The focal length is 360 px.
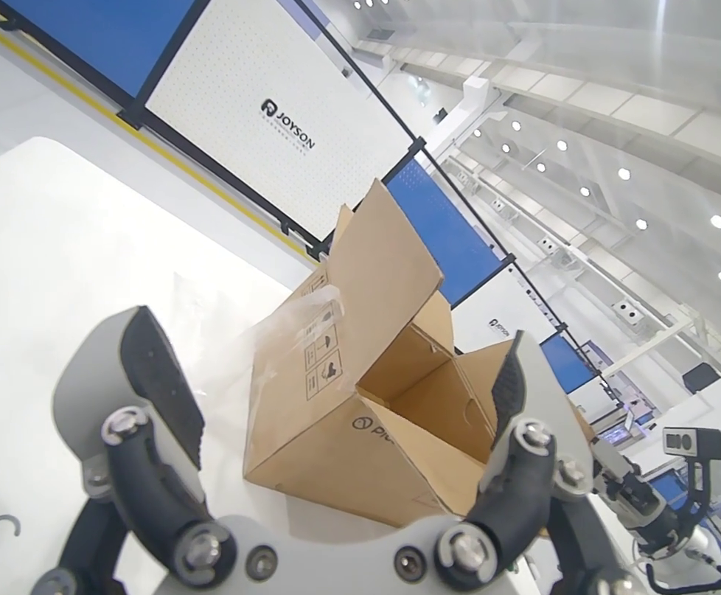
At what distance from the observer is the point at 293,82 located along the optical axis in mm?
2087

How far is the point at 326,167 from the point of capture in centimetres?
243.3

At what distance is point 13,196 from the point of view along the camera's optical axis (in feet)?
1.123

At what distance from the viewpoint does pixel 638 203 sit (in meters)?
6.884

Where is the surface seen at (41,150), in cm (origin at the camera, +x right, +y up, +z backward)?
(-41.2, 19.3, -41.7)

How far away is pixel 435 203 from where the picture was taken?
2757 millimetres

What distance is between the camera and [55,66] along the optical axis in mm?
1749

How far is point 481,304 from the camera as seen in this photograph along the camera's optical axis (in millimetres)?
3422

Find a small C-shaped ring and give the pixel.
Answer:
(2, 531)

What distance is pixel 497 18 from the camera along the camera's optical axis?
7130mm

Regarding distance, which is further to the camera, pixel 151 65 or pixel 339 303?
pixel 151 65

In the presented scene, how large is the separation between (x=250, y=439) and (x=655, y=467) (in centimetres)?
721.8

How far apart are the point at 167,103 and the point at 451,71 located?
795.7cm

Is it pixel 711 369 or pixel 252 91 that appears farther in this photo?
pixel 711 369

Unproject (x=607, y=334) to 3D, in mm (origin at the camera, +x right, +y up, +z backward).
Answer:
(4816, -721, -7012)

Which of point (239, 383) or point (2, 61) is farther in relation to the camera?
point (2, 61)

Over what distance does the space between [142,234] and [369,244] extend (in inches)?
12.88

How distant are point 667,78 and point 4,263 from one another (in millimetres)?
7622
